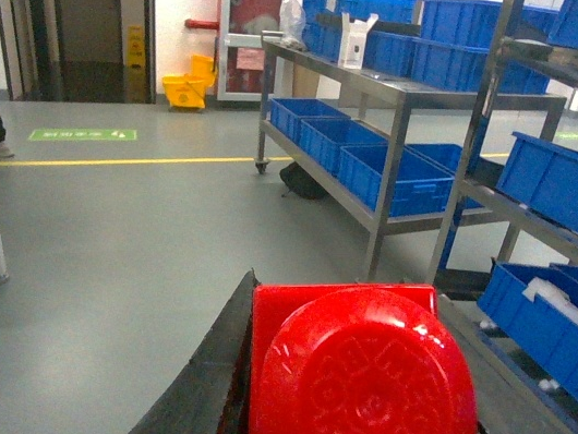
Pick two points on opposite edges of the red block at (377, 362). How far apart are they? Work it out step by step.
True span ≈ 3.3 cm
Endpoints: (261, 362), (466, 362)
Span in the image = 466 - 261 = 205 px
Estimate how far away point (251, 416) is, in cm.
6.6
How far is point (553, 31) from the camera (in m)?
1.098
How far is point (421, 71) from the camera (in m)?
1.819
